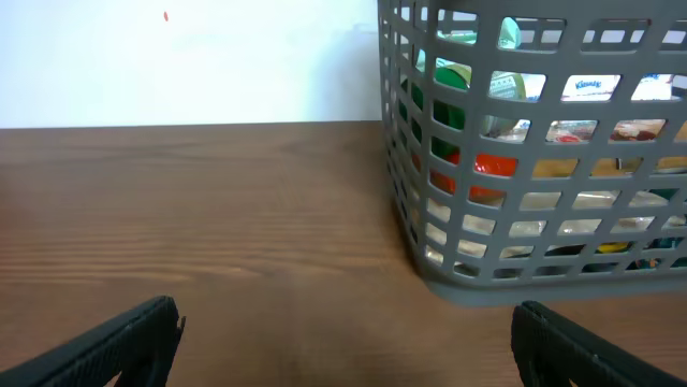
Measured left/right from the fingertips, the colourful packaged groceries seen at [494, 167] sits 9 centimetres right.
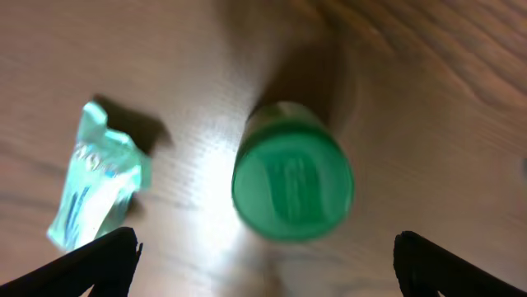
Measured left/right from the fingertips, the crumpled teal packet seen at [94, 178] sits 12 centimetres left.
